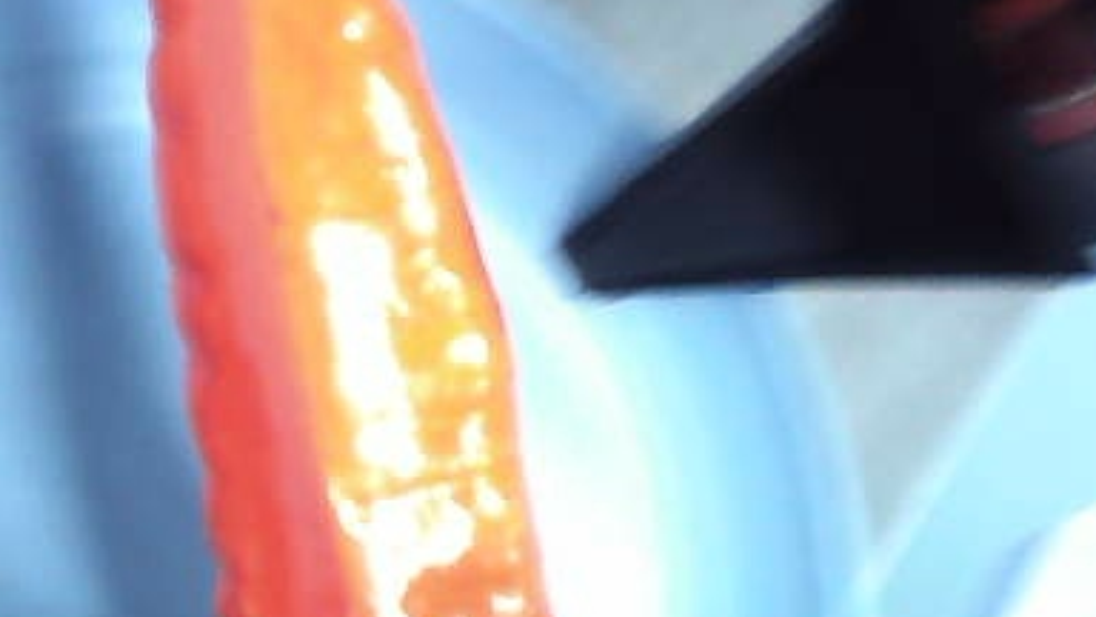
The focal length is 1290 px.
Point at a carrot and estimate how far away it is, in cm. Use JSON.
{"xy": [352, 481], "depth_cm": 12.6}
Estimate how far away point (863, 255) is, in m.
0.206
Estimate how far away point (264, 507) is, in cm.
13.0
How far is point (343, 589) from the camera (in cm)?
12.6
